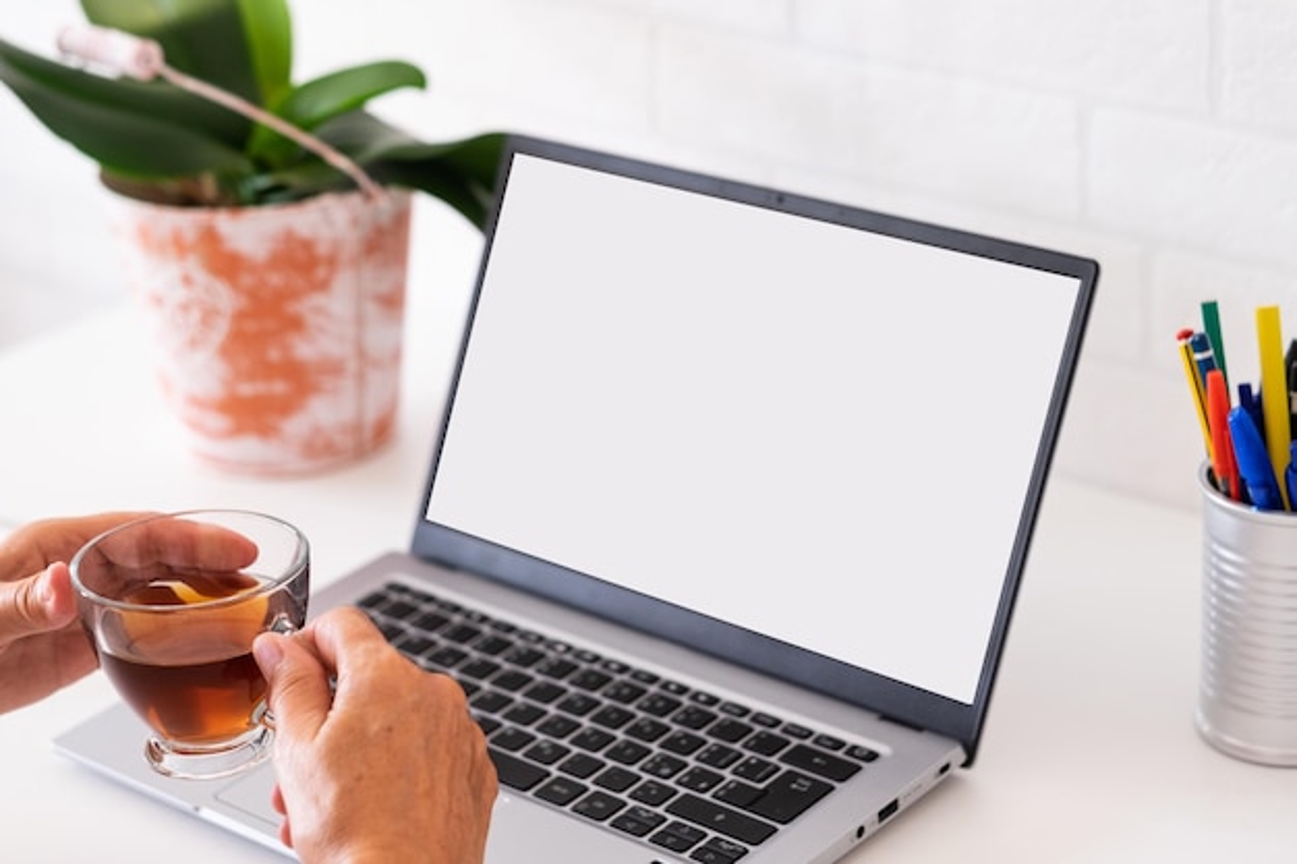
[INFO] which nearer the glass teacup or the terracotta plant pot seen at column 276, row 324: the glass teacup
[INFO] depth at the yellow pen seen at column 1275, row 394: 1.26 metres
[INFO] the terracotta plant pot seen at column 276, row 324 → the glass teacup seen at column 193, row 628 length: 0.40 metres
